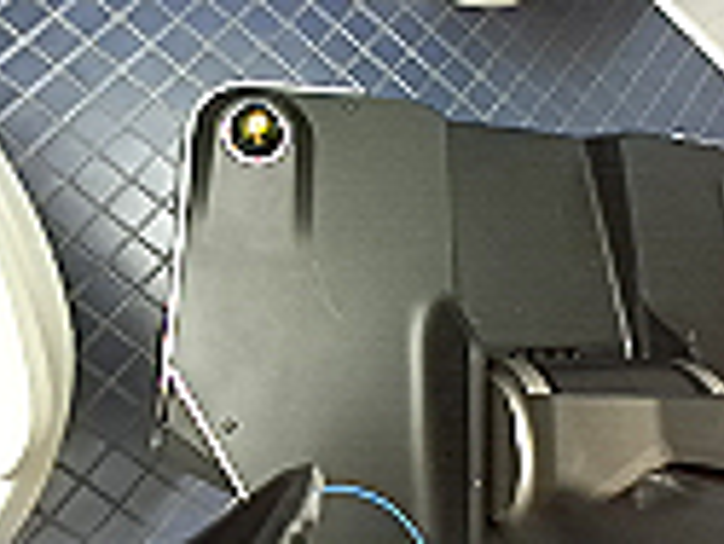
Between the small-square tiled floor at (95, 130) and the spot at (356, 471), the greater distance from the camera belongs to the small-square tiled floor at (95, 130).
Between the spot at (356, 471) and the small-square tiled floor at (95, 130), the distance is 55.1 centimeters.
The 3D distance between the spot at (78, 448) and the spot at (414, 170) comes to 52.3 centimeters.
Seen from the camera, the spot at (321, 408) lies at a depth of 39.3 centimeters.
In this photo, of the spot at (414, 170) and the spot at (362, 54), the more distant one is the spot at (362, 54).
